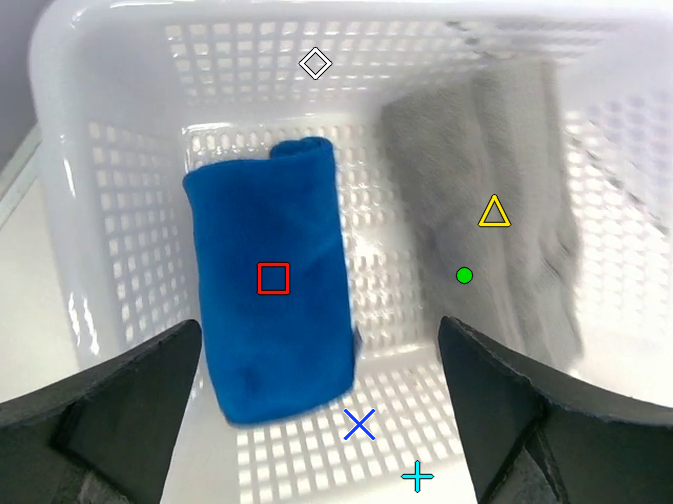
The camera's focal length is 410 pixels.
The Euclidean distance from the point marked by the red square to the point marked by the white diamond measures 12 cm.
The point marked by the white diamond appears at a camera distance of 23 cm.
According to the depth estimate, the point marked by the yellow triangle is 24 cm from the camera.
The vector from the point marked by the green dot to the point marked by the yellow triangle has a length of 5 cm.
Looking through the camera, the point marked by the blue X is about 26 cm away.
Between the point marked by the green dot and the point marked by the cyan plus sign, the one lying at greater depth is the point marked by the green dot.
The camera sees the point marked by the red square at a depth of 23 cm.
